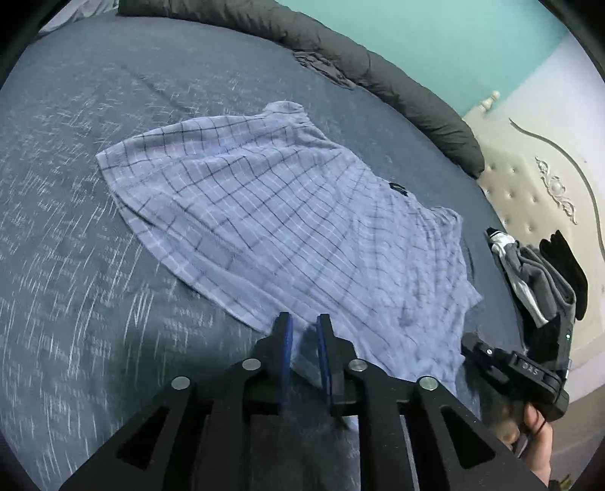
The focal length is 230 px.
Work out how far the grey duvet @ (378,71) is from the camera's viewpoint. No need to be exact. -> 61 centimeters
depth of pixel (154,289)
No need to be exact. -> 10 centimeters
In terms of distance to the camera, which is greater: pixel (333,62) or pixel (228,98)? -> Pixel (333,62)
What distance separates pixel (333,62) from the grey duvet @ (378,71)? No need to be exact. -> 18 centimeters
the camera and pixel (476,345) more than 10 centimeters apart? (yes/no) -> Yes
